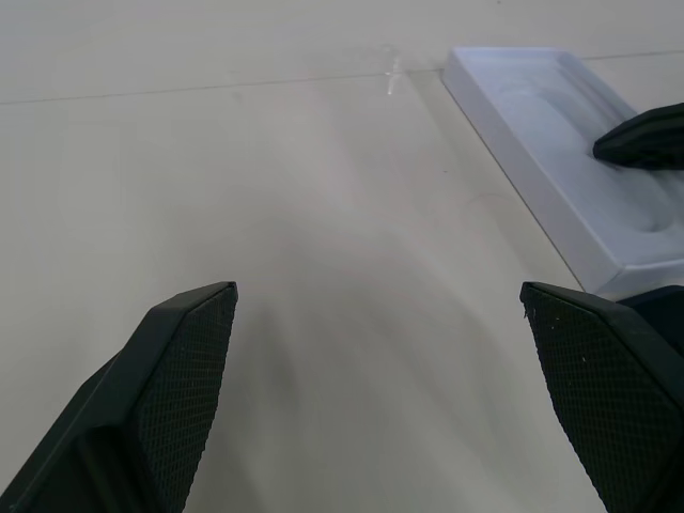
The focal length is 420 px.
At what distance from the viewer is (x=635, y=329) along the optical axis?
0.068m

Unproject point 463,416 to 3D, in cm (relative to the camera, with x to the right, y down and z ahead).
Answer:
(3.6, 4.7, 12.4)

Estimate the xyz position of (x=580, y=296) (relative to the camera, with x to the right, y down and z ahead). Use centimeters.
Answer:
(4.8, 0.8, 8.3)

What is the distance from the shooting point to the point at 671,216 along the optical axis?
18.8 cm

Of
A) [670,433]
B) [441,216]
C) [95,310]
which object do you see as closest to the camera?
[670,433]

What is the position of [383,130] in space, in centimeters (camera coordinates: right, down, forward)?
(2.0, -6.1, 20.2)

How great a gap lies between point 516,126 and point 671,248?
0.091 metres

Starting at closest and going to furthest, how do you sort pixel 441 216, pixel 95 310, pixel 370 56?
pixel 95 310
pixel 441 216
pixel 370 56

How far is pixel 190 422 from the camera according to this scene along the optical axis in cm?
7.3

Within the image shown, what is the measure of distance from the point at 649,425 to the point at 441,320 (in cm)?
8.3

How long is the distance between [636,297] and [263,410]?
149 mm

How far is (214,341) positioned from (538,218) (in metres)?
0.153

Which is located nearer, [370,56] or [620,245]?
[620,245]

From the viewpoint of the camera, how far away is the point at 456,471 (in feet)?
0.373

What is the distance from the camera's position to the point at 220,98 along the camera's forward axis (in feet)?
0.657

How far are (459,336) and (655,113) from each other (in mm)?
151

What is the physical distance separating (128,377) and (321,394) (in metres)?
0.070

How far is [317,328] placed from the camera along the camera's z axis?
134 mm

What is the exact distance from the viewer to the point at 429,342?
13.8 cm

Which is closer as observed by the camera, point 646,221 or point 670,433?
point 670,433

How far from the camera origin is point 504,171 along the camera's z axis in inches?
7.86

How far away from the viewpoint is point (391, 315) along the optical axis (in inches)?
5.58

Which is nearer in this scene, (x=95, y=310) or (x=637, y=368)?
(x=637, y=368)
